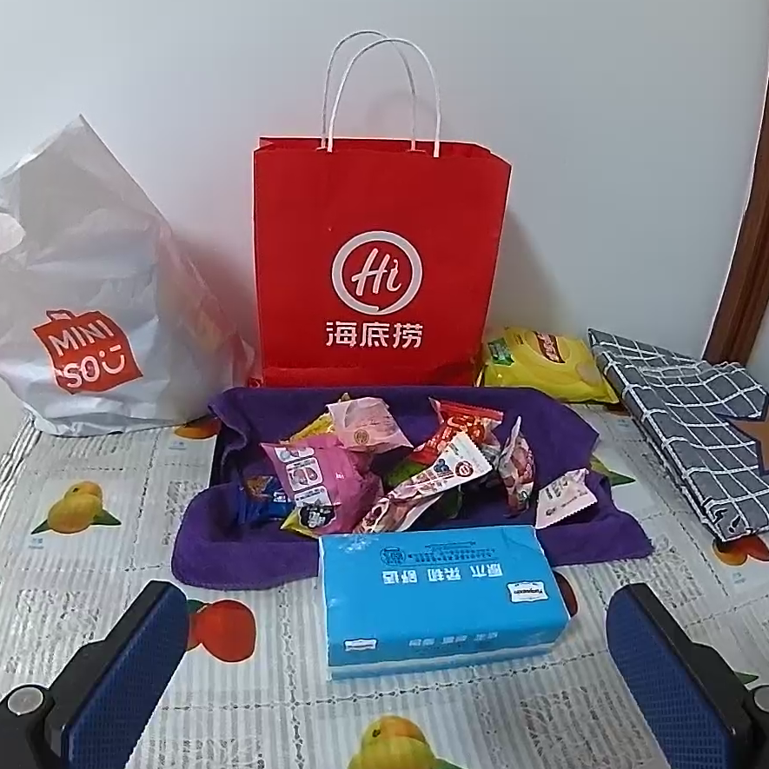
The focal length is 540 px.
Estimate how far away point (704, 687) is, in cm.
7.0
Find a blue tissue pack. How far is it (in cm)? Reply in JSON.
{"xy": [438, 603], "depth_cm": 31.3}
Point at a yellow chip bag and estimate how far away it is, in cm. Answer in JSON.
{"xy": [539, 361], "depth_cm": 60.0}
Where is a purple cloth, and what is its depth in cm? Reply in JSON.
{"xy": [252, 546], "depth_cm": 36.1}
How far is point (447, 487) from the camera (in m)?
0.397
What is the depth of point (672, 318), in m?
0.716
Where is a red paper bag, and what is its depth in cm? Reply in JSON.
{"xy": [376, 264], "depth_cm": 47.2}
